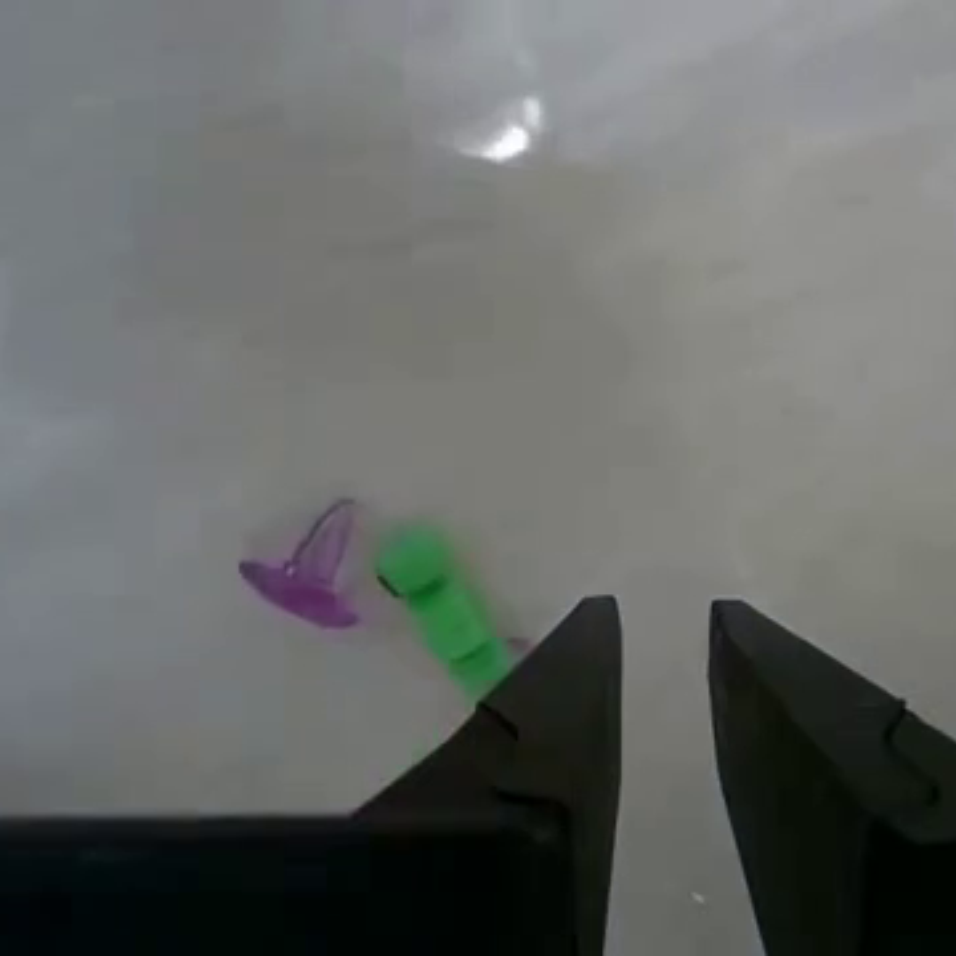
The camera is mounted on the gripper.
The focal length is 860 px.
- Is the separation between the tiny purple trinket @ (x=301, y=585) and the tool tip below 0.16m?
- yes
